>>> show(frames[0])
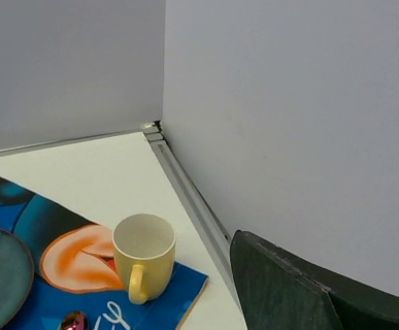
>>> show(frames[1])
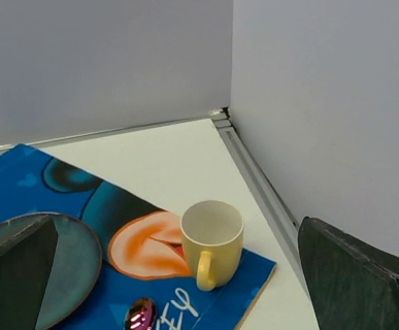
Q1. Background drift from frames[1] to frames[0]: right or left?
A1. Left

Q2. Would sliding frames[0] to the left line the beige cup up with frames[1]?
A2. No

